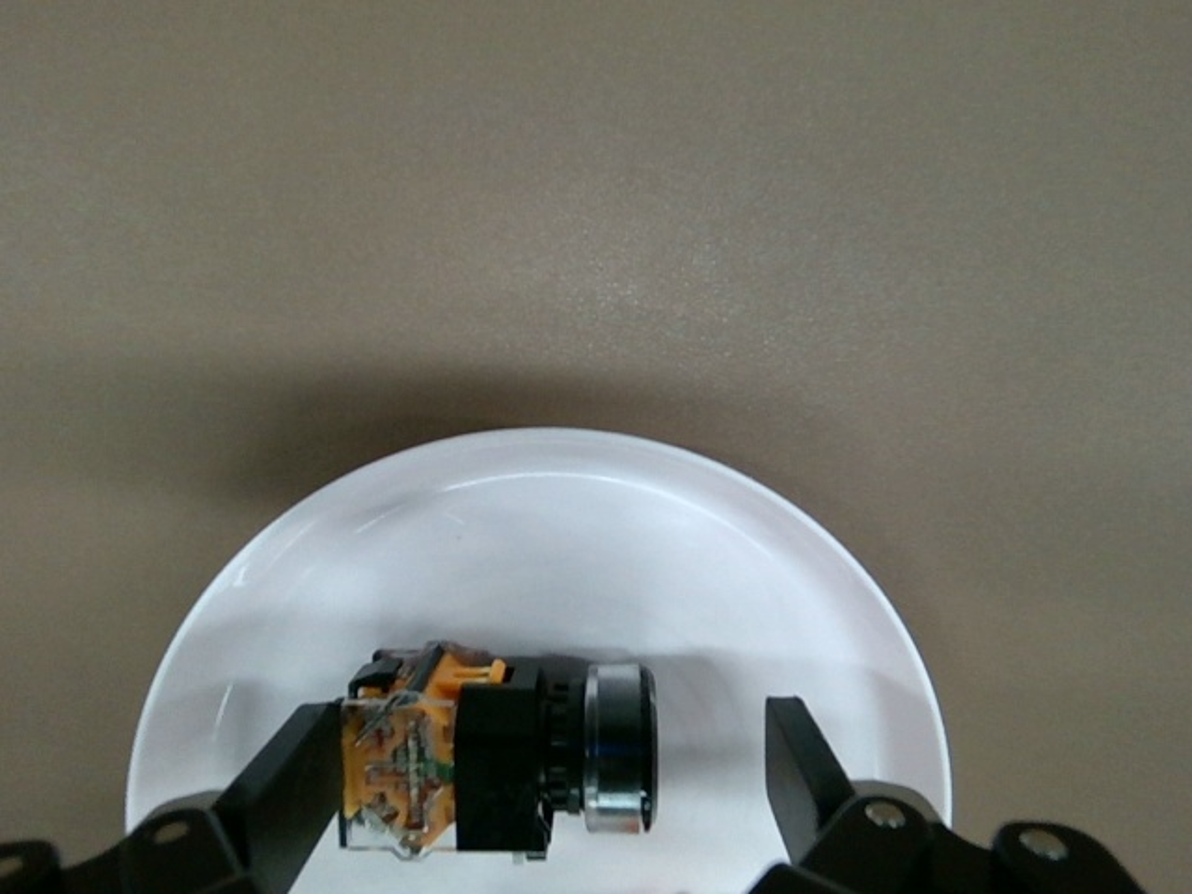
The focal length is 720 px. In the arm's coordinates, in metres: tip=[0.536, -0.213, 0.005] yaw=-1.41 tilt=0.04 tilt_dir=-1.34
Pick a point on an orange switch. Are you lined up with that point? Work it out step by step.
Orange switch: pixel (494, 751)
Going straight down, the gripper lands at: (552, 712)
Offset right in the picture ~ -0.011 m
Offset up in the picture ~ -0.002 m
Picture right, in the arm's axes = (cos(yaw), sin(yaw)) = (cos(-1.41), sin(-1.41)) = (0.160, -0.987)
Picture up, in the arm's axes = (-sin(yaw), cos(yaw)) = (0.987, 0.160)
Move = offset right * picture right + offset up * picture up = -0.011 * (0.160, -0.987) + (-0.002) * (0.987, 0.160) = (-0.004, 0.011) m
Target = tip + move = (0.536, -0.213) + (-0.004, 0.011) = (0.532, -0.202) m
Distance to move = sqrt((-0.004)**2 + 0.011**2) = 0.012 m
Lined up (within 0.02 m)? 0.012 < 0.02, so yes
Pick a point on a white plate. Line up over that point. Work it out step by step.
White plate: pixel (541, 541)
Going straight down, the gripper lands at: (552, 712)
Offset right in the picture ~ -0.002 m
Offset up in the picture ~ 0.038 m
Picture right, in the arm's axes = (cos(yaw), sin(yaw)) = (cos(-1.41), sin(-1.41)) = (0.160, -0.987)
Picture up, in the arm's axes = (-sin(yaw), cos(yaw)) = (0.987, 0.160)
Move = offset right * picture right + offset up * picture up = -0.002 * (0.160, -0.987) + 0.038 * (0.987, 0.160) = (0.037, 0.008) m
Target = tip + move = (0.536, -0.213) + (0.037, 0.008) = (0.573, -0.205) m
Distance to move = sqrt(0.037**2 + 0.008**2) = 0.038 m
Lined up to begin with (within 0.02 m)? 0.038 >= 0.02, so no
